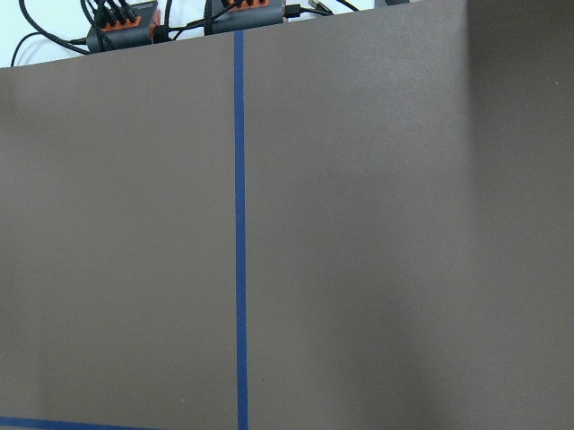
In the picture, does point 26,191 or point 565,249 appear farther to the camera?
point 26,191

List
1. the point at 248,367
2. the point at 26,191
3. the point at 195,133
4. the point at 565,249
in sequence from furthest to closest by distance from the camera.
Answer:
the point at 26,191, the point at 195,133, the point at 248,367, the point at 565,249

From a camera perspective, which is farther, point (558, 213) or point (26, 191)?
point (26, 191)

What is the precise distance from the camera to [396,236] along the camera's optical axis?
1.228 feet

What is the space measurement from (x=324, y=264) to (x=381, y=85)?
17.7 centimetres

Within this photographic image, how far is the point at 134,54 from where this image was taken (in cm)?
45.0

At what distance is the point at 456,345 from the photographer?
0.356 metres

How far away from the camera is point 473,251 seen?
35.9cm

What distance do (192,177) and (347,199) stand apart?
0.160 m

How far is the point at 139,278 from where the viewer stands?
42.8 centimetres

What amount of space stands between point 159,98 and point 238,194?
5.43 inches

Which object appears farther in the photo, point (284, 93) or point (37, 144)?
point (37, 144)

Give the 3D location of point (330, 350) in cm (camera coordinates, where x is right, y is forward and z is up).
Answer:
(4.0, 37.9, -12.6)

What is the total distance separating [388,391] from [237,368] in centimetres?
14.2

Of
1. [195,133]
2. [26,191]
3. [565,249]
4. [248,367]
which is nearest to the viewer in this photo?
[565,249]

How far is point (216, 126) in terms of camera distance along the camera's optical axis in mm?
422

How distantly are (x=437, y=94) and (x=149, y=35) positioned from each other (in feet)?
1.212

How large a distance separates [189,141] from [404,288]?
0.256 m

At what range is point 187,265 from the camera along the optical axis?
417 mm

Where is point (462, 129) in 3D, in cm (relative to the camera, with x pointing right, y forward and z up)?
(15.6, 36.9, 7.5)

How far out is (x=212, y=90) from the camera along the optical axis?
0.426 metres

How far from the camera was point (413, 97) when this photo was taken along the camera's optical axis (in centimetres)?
38.1

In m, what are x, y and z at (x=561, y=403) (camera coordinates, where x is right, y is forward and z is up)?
(0.224, 0.335, -0.155)
